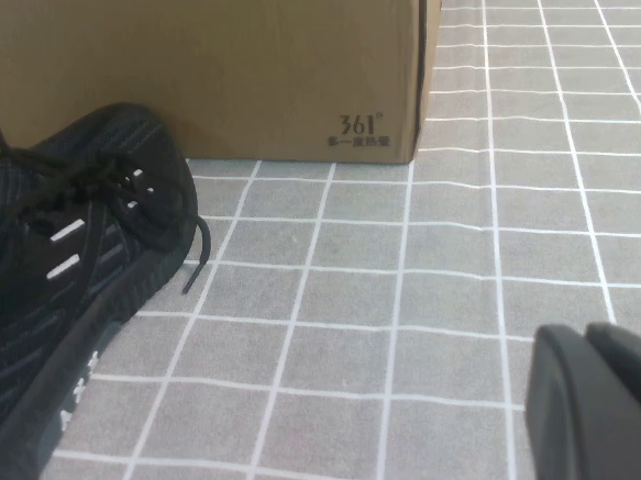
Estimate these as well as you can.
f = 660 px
- distance from camera to the surface at <605, 379>? Answer in a sentence.
- The distance between the lens and the surface at <605, 379> is 9.1 centimetres.
- Which one's nearer, the surface at <146, 315> or the surface at <178, 439>? Answer in a sentence.
- Comparing the surface at <146, 315> and the surface at <178, 439>, the smaller distance from the camera belongs to the surface at <178, 439>.
- If I drew a straight line from the surface at <389, 357> to the surface at <605, 379>, how long would it be? Answer in a sentence.
- The 3D distance between the surface at <389, 357> and the surface at <605, 379> comes to 20.5 centimetres.
- How far away does the surface at <144, 415> sit from the point where this was shot? Answer in a sentence.
- Along the camera's viewing axis, the surface at <144, 415> is 27.8 centimetres out.
- How far is the surface at <146, 315> away from the surface at <450, 211>? Answer in a sentence.
- The vector from the surface at <146, 315> to the surface at <450, 211> has a length of 17.3 centimetres.
- How far into the scene is the surface at <450, 211>, counting from the camera? Answer in a sentence.
- The estimated depth of the surface at <450, 211> from the camera is 37.2 centimetres.
